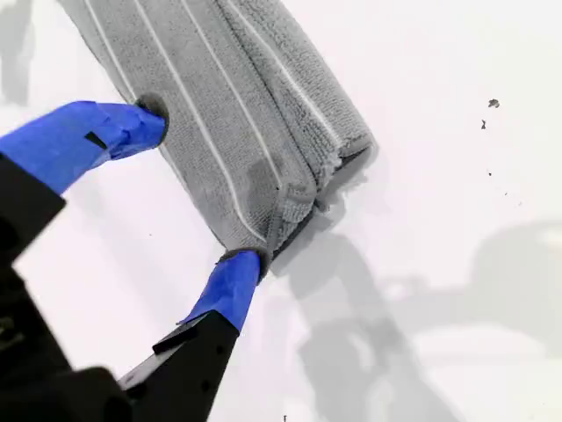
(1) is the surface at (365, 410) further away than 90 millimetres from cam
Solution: yes
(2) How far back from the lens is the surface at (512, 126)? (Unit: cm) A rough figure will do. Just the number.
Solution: 16
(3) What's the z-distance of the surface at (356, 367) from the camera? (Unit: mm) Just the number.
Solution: 217
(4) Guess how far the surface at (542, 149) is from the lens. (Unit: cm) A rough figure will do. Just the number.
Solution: 16
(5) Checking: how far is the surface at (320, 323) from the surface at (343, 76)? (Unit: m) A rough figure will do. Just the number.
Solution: 0.13
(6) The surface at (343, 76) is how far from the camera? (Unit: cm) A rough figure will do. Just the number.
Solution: 19
